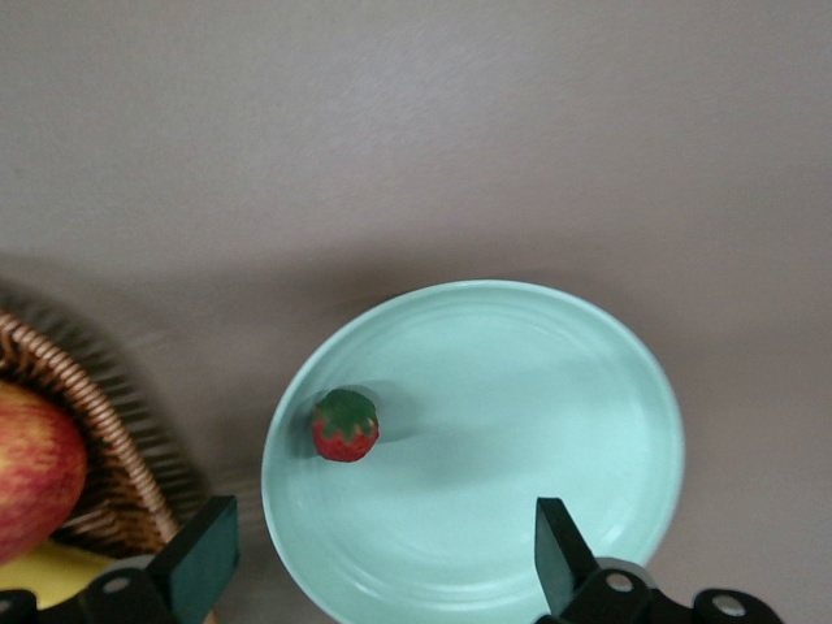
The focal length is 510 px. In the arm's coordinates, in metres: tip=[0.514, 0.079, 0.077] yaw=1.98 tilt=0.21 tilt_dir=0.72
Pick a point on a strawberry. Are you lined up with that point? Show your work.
Strawberry: at (346, 424)
Where the gripper would land: (387, 396)
Offset right in the image: about -0.017 m
Offset up in the image: about 0.000 m
Image right, in the arm's axes = (cos(yaw), sin(yaw)) = (cos(1.98), sin(1.98)) = (-0.398, 0.917)
Image up, in the arm's axes = (-sin(yaw), cos(yaw)) = (-0.917, -0.398)
Move = offset right * image right + offset up * image up = -0.017 * (-0.398, 0.917) + 0.000 * (-0.917, -0.398) = (0.007, -0.016) m
New position = tip + move = (0.514, 0.079) + (0.007, -0.016) = (0.521, 0.063) m
Length of the move = sqrt(0.007^2 + (-0.016)^2) = 0.017 m
Lined up (within 0.02 m)? 0.017 < 0.02, so yes
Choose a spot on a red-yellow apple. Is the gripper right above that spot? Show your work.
Red-yellow apple: at (33, 462)
Where the gripper would land: (387, 396)
Offset right in the image: about -0.133 m
Offset up in the image: about 0.004 m
Image right, in the arm's axes = (cos(yaw), sin(yaw)) = (cos(1.98), sin(1.98)) = (-0.398, 0.917)
Image up, in the arm's axes = (-sin(yaw), cos(yaw)) = (-0.917, -0.398)
Move = offset right * image right + offset up * image up = -0.133 * (-0.398, 0.917) + 0.004 * (-0.917, -0.398) = (0.049, -0.124) m
New position = tip + move = (0.514, 0.079) + (0.049, -0.124) = (0.563, -0.045) m
Length of the move = sqrt(0.049^2 + (-0.124)^2) = 0.133 m
Lined up (within 0.02 m)? 0.133 >= 0.02, so no
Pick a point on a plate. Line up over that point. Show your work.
Plate: at (520, 390)
Where the gripper would land: (387, 396)
Offset right in the image: about 0.066 m
Offset up in the image: about 0.000 m
Image right, in the arm's axes = (cos(yaw), sin(yaw)) = (cos(1.98), sin(1.98)) = (-0.398, 0.917)
Image up, in the arm's axes = (-sin(yaw), cos(yaw)) = (-0.917, -0.398)
Move = offset right * image right + offset up * image up = 0.066 * (-0.398, 0.917) + 0.000 * (-0.917, -0.398) = (-0.026, 0.061) m
New position = tip + move = (0.514, 0.079) + (-0.026, 0.061) = (0.488, 0.140) m
Length of the move = sqrt((-0.026)^2 + 0.061^2) = 0.066 m
Lined up already (within 0.02 m)? 0.066 >= 0.02, so no
